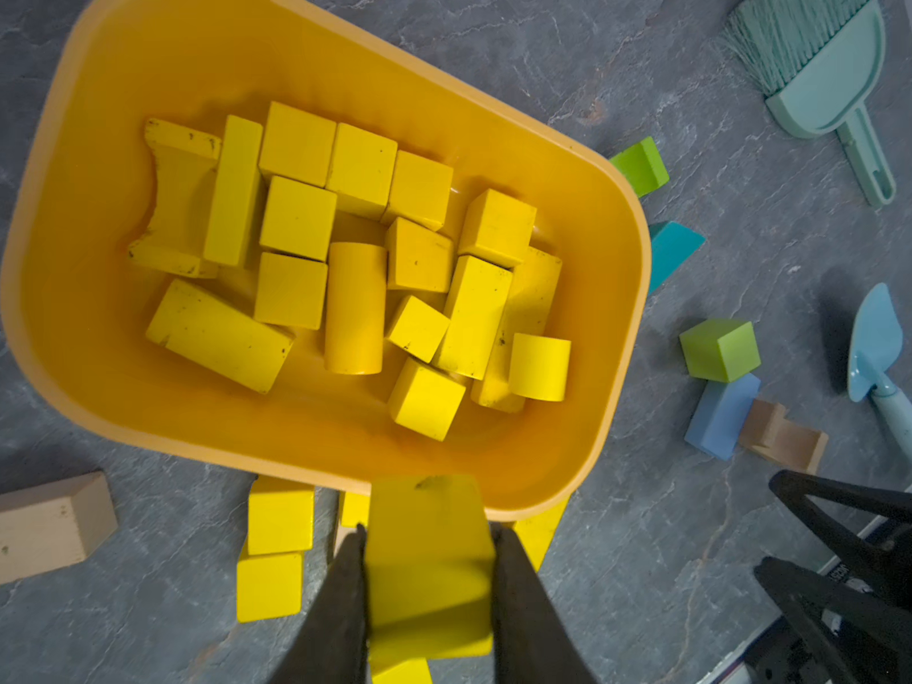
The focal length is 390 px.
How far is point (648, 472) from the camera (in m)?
0.275
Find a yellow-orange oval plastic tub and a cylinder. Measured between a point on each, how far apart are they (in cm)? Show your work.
Yellow-orange oval plastic tub: pixel (94, 178), depth ~ 14.6 cm
Cylinder: pixel (355, 307), depth ~ 18.8 cm
Offset in the image plane ~ 10.2 cm
Depth offset = 18.8 - 14.6 = 4.2 cm
Distance = sqrt(offset in the image plane**2 + depth offset**2) = sqrt(10.2**2 + 4.2**2) = 11.0 cm
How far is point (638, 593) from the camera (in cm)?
28.0
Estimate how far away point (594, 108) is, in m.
0.246
